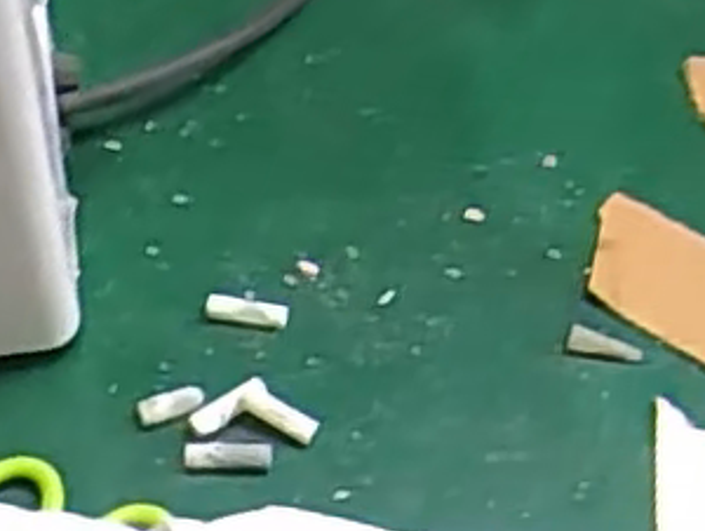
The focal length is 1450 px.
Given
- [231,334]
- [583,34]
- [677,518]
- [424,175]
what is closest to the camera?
[677,518]

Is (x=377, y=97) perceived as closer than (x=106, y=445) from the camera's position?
No

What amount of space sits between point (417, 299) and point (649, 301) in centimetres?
6.7

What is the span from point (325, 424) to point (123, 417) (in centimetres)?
5.4

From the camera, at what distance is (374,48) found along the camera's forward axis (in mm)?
494

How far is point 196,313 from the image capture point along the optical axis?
0.42m

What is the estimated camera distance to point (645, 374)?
40.4 cm

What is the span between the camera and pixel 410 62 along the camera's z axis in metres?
0.49

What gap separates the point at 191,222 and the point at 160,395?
67 mm

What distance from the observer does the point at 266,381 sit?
0.40 m

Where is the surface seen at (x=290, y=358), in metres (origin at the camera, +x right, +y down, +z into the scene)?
(-0.017, 0.026, 0.403)

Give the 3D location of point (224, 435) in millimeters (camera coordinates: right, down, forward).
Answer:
(-34, 45, 384)

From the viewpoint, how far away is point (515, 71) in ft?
1.60

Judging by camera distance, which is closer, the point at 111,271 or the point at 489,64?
the point at 111,271

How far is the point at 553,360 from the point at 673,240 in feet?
0.20

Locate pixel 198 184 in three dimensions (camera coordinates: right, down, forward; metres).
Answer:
(-0.047, -0.025, 0.446)

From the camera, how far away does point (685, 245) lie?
17.09 inches

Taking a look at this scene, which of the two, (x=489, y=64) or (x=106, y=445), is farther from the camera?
(x=489, y=64)

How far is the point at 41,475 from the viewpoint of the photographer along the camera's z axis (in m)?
0.37

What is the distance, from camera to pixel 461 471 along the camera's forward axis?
0.38m

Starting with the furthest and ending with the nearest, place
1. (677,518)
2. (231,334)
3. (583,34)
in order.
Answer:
(583,34), (231,334), (677,518)

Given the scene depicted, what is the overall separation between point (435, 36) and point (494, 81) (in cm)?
2.9

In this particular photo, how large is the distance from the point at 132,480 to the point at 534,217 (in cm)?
14.5
